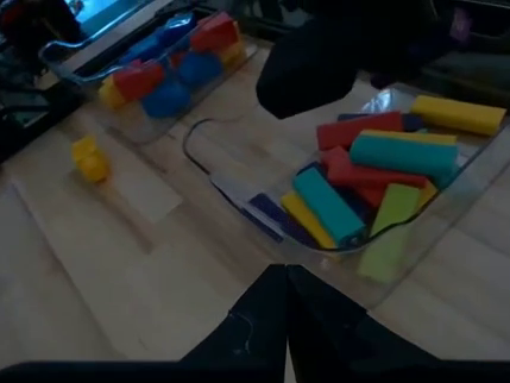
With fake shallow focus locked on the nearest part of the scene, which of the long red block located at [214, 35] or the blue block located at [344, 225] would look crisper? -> The blue block.
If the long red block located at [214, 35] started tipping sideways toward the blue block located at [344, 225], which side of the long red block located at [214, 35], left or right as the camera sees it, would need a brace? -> Right.
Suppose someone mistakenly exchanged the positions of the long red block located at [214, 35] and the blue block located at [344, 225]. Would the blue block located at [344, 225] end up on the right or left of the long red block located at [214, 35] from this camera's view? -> Left.
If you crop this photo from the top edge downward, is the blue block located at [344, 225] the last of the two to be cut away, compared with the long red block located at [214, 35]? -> Yes.
